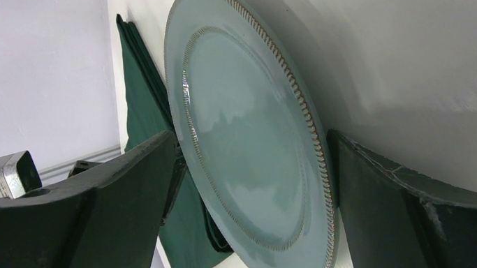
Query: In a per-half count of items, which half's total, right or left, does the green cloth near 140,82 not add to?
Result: Right
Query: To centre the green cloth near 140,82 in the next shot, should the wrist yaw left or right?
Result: Left
